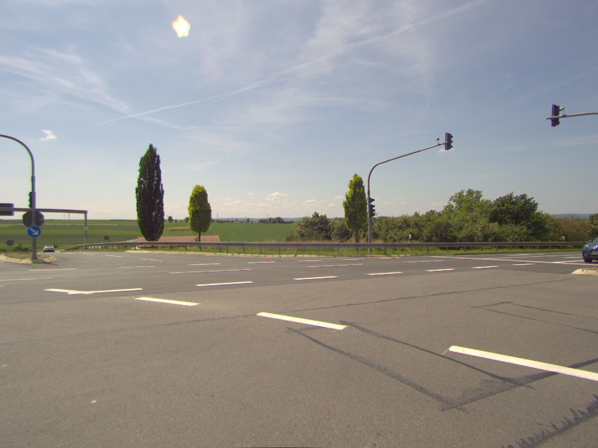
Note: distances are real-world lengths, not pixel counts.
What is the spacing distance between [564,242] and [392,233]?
703 inches

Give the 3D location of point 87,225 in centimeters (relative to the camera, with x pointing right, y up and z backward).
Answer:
(-2853, -22, -4849)

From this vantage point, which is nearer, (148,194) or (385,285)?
(385,285)

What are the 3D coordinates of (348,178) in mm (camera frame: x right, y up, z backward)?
(3940, 3490, -29757)

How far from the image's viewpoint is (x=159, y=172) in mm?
40573

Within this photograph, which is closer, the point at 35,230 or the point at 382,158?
the point at 35,230

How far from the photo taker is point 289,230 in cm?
4575

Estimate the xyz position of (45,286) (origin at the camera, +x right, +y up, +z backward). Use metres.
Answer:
(-6.25, -1.49, -8.80)

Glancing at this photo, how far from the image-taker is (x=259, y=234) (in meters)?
31.2

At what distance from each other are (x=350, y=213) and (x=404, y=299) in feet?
72.4

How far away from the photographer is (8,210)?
53.1 m

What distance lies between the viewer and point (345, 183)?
2981cm

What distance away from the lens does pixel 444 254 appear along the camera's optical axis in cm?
2454

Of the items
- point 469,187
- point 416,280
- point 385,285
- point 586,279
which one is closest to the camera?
point 385,285

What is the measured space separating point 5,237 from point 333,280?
34.7m

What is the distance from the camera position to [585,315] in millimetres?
6463

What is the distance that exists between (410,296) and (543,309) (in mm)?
2355

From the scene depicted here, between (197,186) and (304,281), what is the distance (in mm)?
26058

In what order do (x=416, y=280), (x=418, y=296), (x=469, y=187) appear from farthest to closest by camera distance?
(x=469, y=187) → (x=416, y=280) → (x=418, y=296)

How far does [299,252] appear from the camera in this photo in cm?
2441

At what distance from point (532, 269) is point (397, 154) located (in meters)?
11.3

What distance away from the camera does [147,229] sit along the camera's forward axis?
39.8m

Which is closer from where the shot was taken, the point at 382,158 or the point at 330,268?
the point at 330,268
